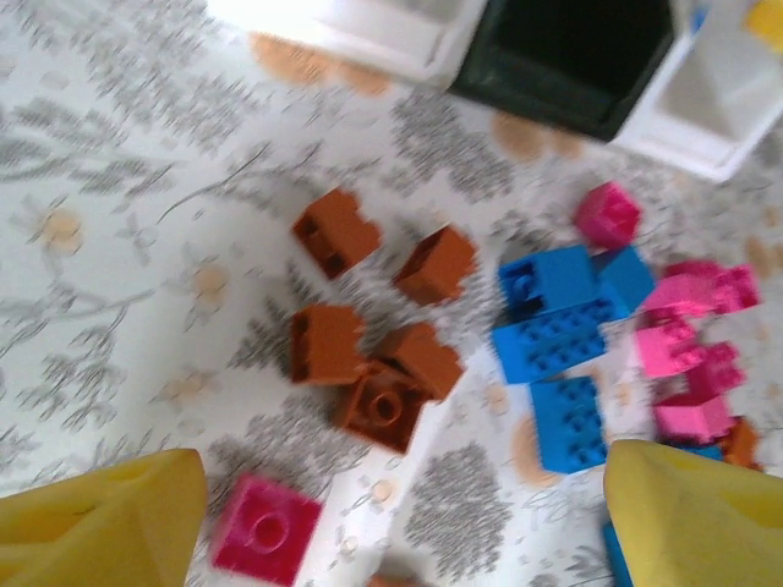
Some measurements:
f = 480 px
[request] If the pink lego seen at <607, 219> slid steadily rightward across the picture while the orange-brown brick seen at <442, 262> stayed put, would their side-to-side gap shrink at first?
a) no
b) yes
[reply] a
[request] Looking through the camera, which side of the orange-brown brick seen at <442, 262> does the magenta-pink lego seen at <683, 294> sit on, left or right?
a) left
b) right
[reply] b
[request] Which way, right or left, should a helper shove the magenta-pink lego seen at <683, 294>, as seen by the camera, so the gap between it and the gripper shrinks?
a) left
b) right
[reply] a
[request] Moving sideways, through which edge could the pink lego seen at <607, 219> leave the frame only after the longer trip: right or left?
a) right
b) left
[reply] b
